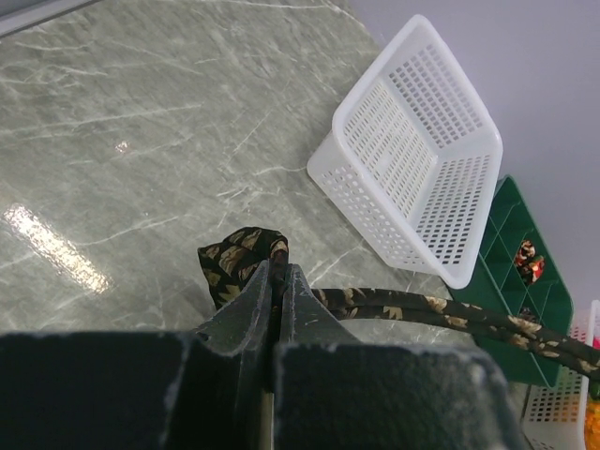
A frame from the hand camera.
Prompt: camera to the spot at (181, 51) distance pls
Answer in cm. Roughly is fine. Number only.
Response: 40

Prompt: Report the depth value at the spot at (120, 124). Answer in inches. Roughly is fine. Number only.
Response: 13

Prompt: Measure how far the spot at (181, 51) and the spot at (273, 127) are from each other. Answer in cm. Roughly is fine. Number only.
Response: 13

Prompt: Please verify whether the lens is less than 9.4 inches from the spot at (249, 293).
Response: yes

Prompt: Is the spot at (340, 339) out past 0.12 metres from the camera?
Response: no

